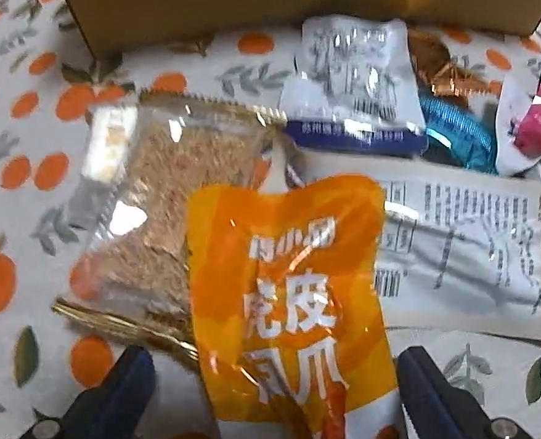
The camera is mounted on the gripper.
Input: What's the spatial distance between the long white packet near (479, 249) and the point at (374, 42)? Tell me briefly. (Use 'can't see it' if it's out of view.)
Output: 11.4 cm or so.
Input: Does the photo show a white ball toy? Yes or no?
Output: no
Input: How far is the point at (62, 189) located from the orange chicken-feet pouch near (294, 311)? Tell me briefly. (Use 'can't see it' if it's out of view.)
Output: That's roughly 12.4 cm.
Input: At which pixel can you see a teal wrapper, and how far away, in cm? (Use 'can't see it' if it's out of view.)
Output: (458, 132), 15.7 cm
